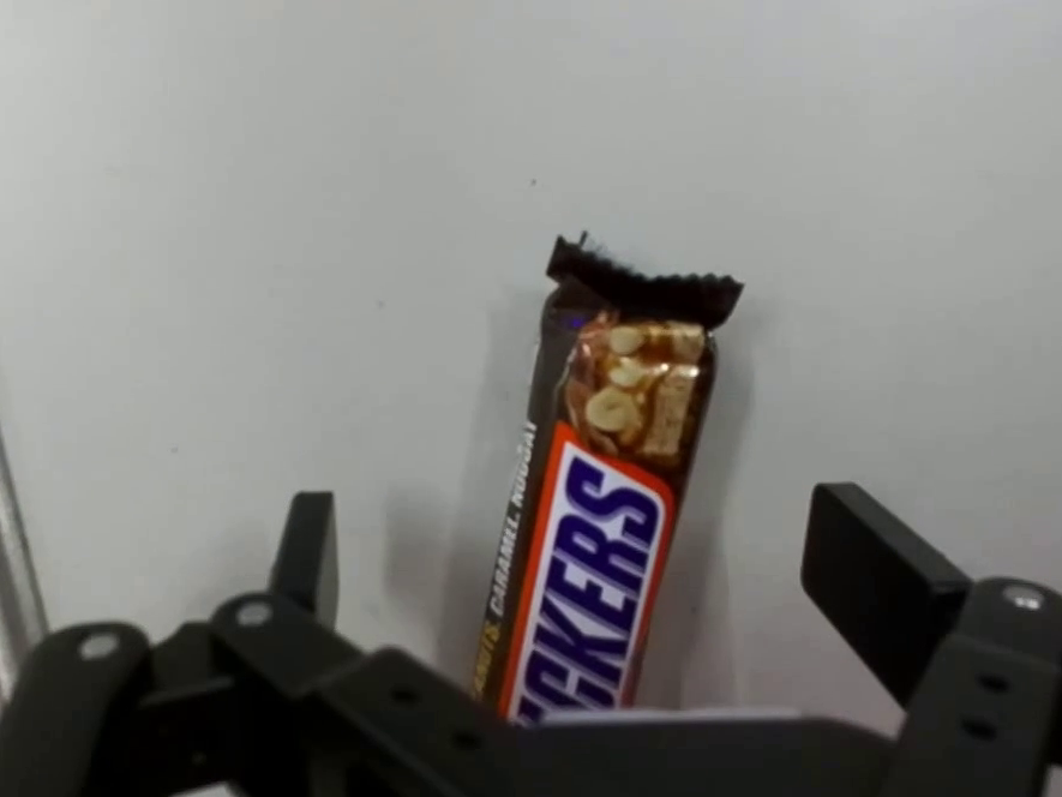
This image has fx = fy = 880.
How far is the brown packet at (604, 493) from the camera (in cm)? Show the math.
Actual size ≈ 2.9 cm
Edges: (517, 470), (676, 512)
Size in the image = sqrt((676 - 517)^2 + (512 - 470)^2) = 164 px
Distance = focal length * actual size / size in the image = 880 * 2.9 / 164 = 15.6 cm
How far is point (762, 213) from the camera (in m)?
0.167
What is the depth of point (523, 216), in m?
0.167
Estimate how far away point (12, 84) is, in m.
0.163
